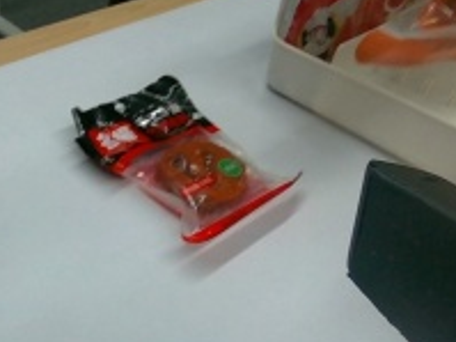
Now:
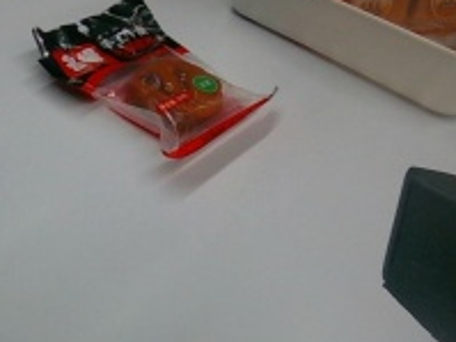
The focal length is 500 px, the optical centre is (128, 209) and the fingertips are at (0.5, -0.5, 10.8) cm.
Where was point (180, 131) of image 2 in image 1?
[201, 214]
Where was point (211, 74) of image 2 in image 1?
[238, 156]
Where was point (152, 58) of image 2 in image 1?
[182, 139]
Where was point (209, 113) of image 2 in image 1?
[232, 196]
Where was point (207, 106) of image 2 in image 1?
[230, 190]
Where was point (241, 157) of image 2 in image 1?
[261, 240]
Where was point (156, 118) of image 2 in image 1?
[180, 201]
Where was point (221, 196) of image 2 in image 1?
[236, 280]
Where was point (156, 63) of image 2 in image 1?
[186, 144]
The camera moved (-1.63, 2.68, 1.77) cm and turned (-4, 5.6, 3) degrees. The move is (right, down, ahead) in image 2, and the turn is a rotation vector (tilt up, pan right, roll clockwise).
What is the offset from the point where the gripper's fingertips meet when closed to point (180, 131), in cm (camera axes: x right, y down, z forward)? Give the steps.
In image 1: (201, 214)
Lens distortion: small
Without the rotation = (201, 214) rotated by (4, -5.6, -3) degrees = (151, 177)
Disparity in y = 177 - 131 = 46 px
Pixels from centre = 177 - 209 = -32 px
Depth = (focal length * move down - pixels from centre * move ahead) / disparity = (500 * 2.68 - (-32) * 1.77) / 46 = (1340 - (-56.64)) / 46 = 1396.64 / 46 = 30.4 cm
Right of the camera = (x - centre x) * depth / focal length = (180 - 128) * 30.4 / 500 = 3.2 cm
Down from the camera = (y - centre y) * depth / focal length = (131 - 209) * 30.4 / 500 = -4.7 cm
Offset = (right, down, depth) - fingertips = (3.2, -4.7, 30.4) - (0.5, -0.5, 10.8) = (2.7, -4.2, 19.6) cm
Between the fingers? no
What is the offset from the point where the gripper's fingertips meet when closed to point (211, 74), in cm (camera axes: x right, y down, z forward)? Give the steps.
In image 1: (238, 156)
Lens distortion: small
Without the rotation = (238, 156) rotated by (4, -5.6, -3) degrees = (185, 117)
Disparity in y = 117 - 74 = 43 px
Pixels from centre = 117 - 209 = -92 px
Depth = (focal length * move down - pixels from centre * move ahead) / disparity = (500 * 2.68 - (-92) * 1.77) / 43 = (1340 - (-162.84)) / 43 = 1502.84 / 43 = 34.9 cm
Right of the camera = (x - centre x) * depth / focal length = (211 - 128) * 34.9 / 500 = 5.8 cm
Down from the camera = (y - centre y) * depth / focal length = (74 - 209) * 34.9 / 500 = -9.4 cm
Offset = (right, down, depth) - fingertips = (5.8, -9.4, 34.9) - (0.5, -0.5, 10.8) = (5.3, -8.9, 24.1) cm
Between the fingers? no
